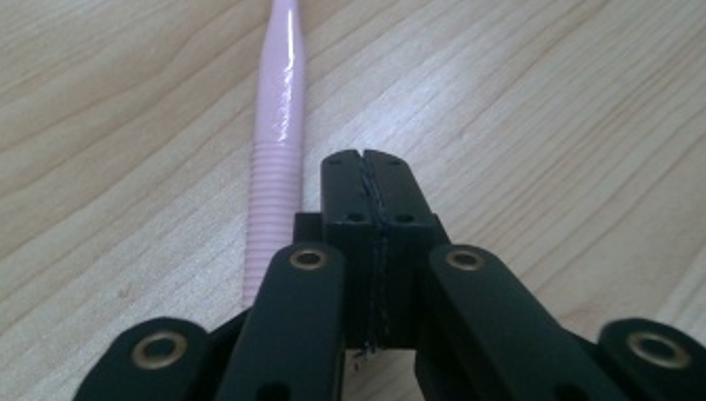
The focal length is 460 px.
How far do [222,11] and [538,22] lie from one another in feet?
0.333

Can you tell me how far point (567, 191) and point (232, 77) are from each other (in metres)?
0.101

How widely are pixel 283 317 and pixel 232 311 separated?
5.2 cm

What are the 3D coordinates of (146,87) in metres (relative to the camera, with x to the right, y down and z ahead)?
(-0.059, -0.032, 0.127)

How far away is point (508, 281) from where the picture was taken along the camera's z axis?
0.071 meters

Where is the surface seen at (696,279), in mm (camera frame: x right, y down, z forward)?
(91, 21, 125)

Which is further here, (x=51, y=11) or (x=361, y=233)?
(x=51, y=11)

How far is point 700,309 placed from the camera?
12.2 cm

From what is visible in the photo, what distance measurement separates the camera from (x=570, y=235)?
0.125m

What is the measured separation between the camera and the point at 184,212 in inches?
4.58

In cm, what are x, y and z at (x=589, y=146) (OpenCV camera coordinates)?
(6.8, -1.6, 13.6)

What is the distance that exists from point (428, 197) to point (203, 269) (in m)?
0.062

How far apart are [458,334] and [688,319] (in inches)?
3.62

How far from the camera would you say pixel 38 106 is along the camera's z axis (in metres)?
0.122

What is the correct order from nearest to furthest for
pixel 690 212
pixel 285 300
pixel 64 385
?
pixel 285 300, pixel 64 385, pixel 690 212

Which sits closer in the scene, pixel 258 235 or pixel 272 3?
pixel 258 235

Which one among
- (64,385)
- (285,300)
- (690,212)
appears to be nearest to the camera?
(285,300)

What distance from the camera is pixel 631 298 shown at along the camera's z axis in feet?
0.397

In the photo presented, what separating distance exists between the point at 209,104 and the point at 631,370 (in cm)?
11.3

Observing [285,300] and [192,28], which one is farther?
[192,28]

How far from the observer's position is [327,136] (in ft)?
0.421

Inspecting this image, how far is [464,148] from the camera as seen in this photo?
13.1 centimetres

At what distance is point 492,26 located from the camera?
0.486 feet
